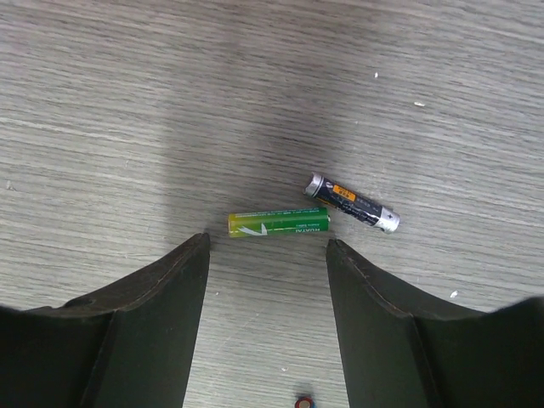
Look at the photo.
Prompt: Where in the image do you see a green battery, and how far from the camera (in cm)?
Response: (279, 223), 13.9 cm

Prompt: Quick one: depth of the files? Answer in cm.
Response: no files in view

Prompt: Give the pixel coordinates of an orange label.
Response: (342, 191)

